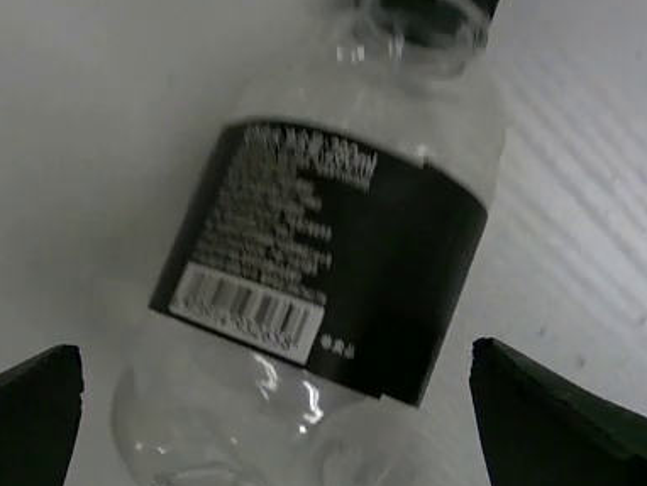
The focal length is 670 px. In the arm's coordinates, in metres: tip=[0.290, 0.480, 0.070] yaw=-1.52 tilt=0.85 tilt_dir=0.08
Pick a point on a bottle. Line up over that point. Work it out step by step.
Bottle: pixel (309, 285)
Going straight down, the gripper lands at: (276, 355)
Offset right in the picture ≈ 0.008 m
Offset up in the picture ≈ 0.018 m
Picture right, in the arm's axes = (cos(yaw), sin(yaw)) = (cos(-1.52), sin(-1.52)) = (0.051, -0.999)
Picture up, in the arm's axes = (-sin(yaw), cos(yaw)) = (0.999, 0.051)
Move = offset right × picture right + offset up × picture up = 0.008 × (0.051, -0.999) + 0.018 × (0.999, 0.051) = (0.018, -0.007) m
New position = tip + move = (0.290, 0.480) + (0.018, -0.007) = (0.308, 0.473) m
Distance to move = √(0.018² + (-0.007)²) = 0.019 m
Lined up before moving (within 0.02 m)? 0.019 < 0.02, so yes
